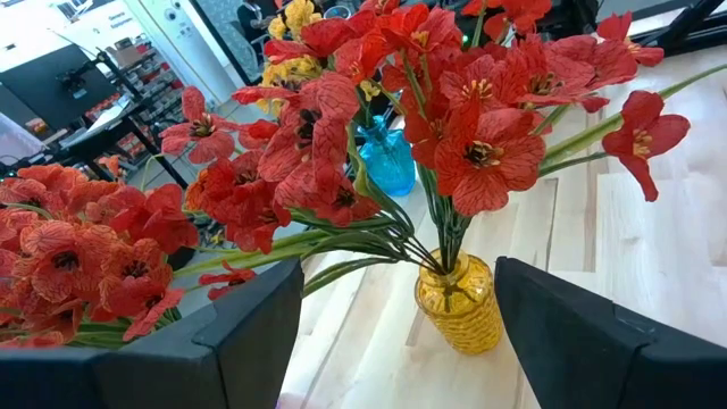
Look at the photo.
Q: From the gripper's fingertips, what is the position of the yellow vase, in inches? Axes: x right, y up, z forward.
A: (2.6, -2.2, 8.1)
